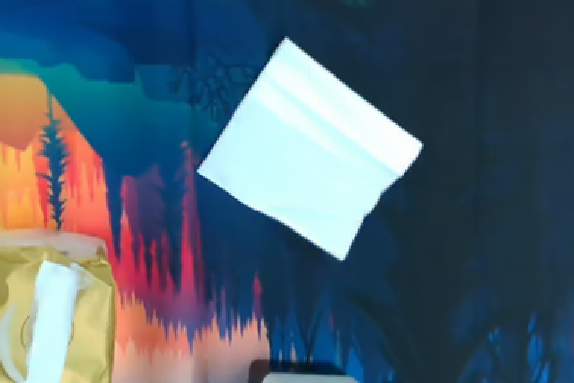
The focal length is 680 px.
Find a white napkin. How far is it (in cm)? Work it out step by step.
Position in the image: (309, 157)
Edge pixels: (240, 104), (377, 201)
Span in pixels = √((377 − 240)² + (201 − 104)²) = 168 px
Physical span ≈ 13.1 cm
Depth = focal length × physical span ÷ span in pixels = 680 × 13.1 ÷ 168 = 53.0 cm
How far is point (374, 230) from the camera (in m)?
0.532
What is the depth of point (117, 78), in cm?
48.4
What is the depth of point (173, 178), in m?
0.498
